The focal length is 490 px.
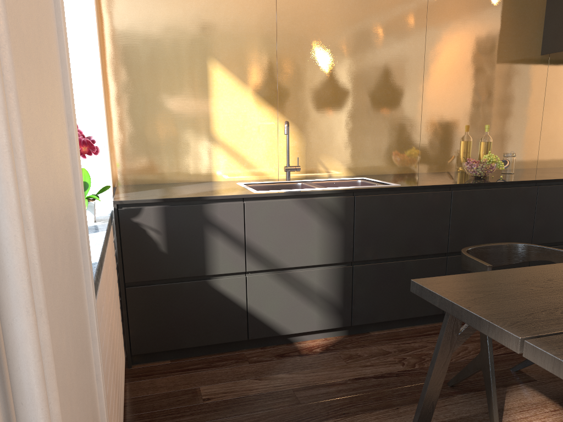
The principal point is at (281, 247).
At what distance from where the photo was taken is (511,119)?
370 centimetres

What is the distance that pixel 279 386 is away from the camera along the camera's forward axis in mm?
2360

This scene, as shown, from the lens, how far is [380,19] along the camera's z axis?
3.24 metres

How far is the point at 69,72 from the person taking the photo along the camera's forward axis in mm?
1069

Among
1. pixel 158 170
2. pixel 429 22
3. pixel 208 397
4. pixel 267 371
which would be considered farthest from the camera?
pixel 429 22

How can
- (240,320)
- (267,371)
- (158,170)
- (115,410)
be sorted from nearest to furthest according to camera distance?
(115,410)
(267,371)
(240,320)
(158,170)

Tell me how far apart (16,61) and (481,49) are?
141 inches

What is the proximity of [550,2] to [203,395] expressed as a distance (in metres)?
3.62

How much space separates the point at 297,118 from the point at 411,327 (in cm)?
154

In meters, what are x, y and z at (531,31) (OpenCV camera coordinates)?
(1.85, -1.59, 3.59)

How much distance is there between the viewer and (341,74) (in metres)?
3.25

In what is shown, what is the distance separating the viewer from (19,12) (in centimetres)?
67

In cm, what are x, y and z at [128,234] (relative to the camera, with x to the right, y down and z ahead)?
(-76, -6, 240)

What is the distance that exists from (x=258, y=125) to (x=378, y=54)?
97 cm

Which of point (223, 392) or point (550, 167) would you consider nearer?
point (223, 392)

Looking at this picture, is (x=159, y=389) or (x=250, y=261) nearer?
(x=159, y=389)

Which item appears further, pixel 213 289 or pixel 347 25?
pixel 347 25

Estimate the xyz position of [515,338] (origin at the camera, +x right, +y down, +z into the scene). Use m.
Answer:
(0.62, 0.24, 1.29)

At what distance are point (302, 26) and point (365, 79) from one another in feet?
1.82

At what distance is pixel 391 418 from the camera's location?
6.85ft

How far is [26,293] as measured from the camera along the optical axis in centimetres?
44

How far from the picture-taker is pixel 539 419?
2.07m

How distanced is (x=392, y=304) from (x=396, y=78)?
158cm
